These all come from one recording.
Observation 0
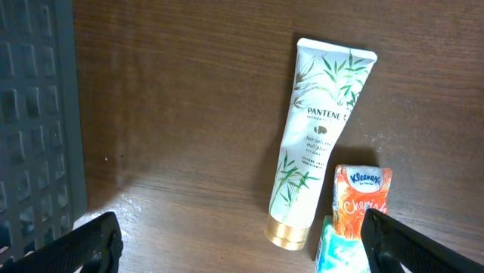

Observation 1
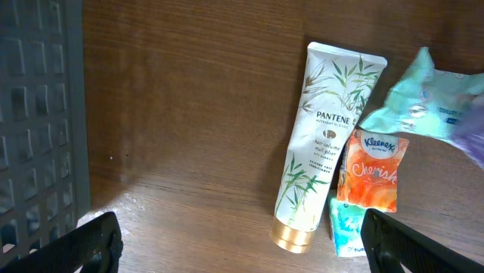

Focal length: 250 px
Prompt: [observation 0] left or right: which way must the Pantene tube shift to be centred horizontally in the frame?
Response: left

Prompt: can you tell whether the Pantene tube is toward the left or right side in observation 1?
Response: right

